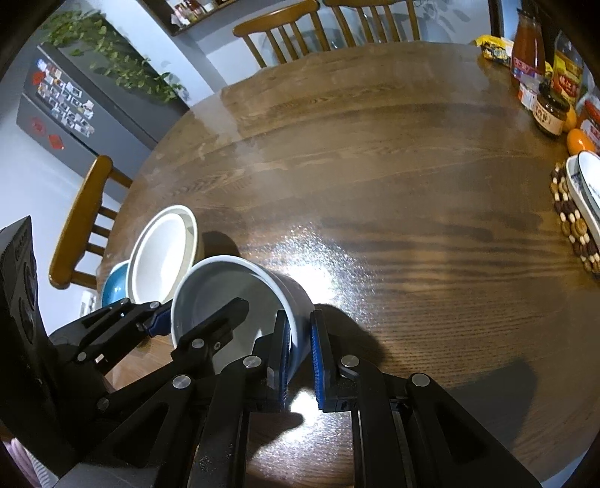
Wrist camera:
Please compute the straight-line distance between the surface at column 447, row 135 and the surface at column 381, row 127. (in centimetres) No need to be exact.
=> 8 cm.
How far is the surface at column 343, row 356 from where the picture was taken (centimetres)? No need to be exact.
=> 8 cm.
Estimate the distance between the camera and the surface at column 263, row 374. (in centimetres) No need to be exact.
=> 7 cm.
Which of these two is further from the camera: the surface at column 447, row 135, the surface at column 111, row 300?
=> The surface at column 111, row 300.
How much more distant than the surface at column 456, row 202 is the surface at column 157, row 343 (centimetres)? No need to be exact.
=> 7 cm.
